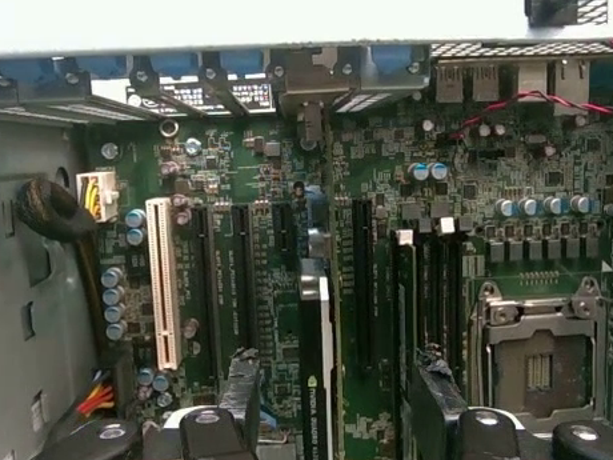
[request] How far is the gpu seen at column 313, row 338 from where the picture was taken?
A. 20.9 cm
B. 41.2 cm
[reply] A
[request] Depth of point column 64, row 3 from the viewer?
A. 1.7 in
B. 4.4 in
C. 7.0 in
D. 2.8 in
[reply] B
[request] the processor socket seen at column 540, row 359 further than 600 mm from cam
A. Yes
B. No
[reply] B
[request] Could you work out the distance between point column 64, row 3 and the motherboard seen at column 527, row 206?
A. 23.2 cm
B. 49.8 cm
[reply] A
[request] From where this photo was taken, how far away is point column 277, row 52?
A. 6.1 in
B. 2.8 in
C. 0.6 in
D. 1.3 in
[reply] A
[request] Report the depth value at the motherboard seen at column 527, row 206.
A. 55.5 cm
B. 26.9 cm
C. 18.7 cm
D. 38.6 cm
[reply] B
